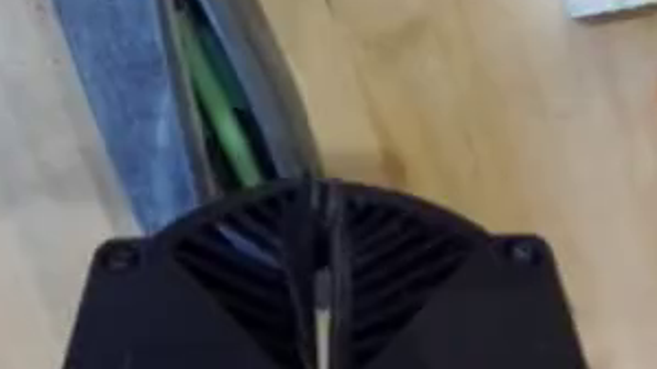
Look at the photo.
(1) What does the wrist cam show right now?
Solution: A black ribbed gripper is over a light wooden surface, next to a blue-grey pouch with something green inside.
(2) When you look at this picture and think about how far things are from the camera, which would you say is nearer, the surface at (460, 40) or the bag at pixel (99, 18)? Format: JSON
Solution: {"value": "bag at pixel (99, 18)"}
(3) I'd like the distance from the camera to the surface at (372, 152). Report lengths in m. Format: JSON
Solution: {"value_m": 0.400}
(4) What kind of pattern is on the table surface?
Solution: Light wood grain
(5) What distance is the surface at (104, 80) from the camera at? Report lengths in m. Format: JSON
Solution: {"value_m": 0.323}
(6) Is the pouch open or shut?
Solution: It's open, with a gap along the top.
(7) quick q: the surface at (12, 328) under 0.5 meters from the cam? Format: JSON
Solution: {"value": true}
